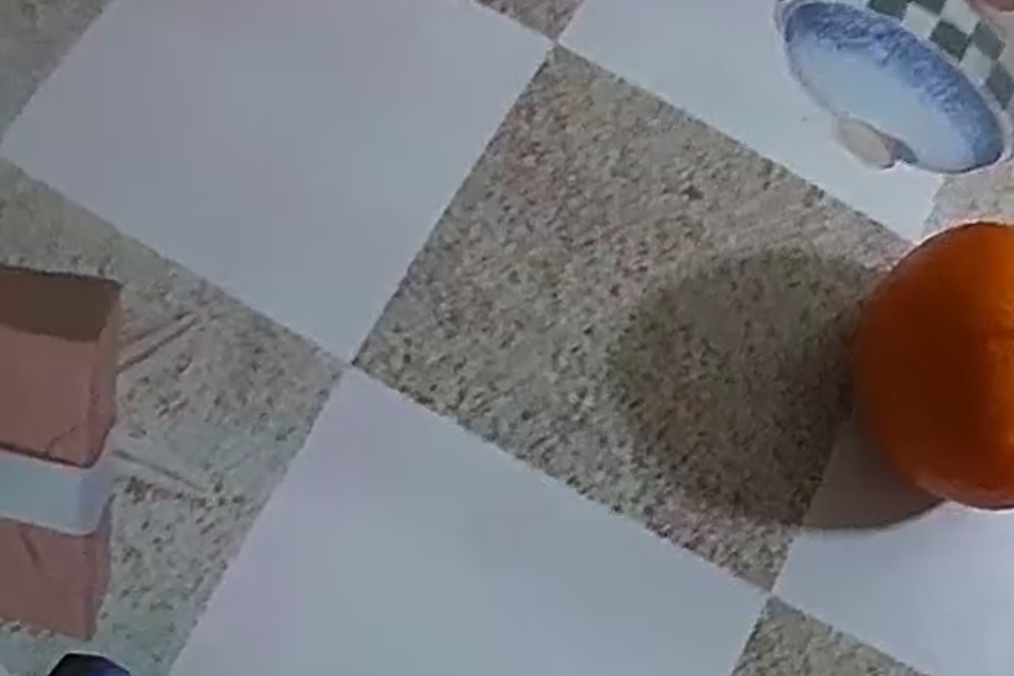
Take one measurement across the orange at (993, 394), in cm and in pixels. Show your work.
Real size ≈ 3.9 cm
Edge pixels: (993, 222), (993, 510)
Apparent size = 510 - 222 = 288 px
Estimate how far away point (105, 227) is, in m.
0.15
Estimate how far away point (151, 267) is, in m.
0.15
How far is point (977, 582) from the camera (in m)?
0.16
